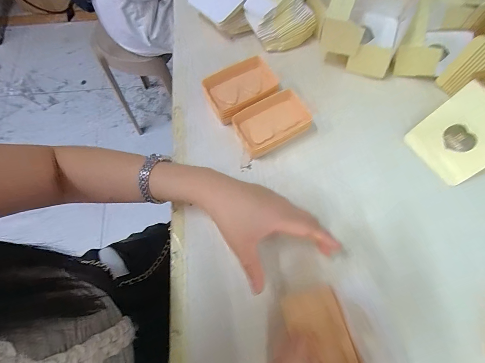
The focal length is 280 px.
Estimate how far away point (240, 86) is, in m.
0.397
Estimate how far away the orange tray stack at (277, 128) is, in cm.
39.8
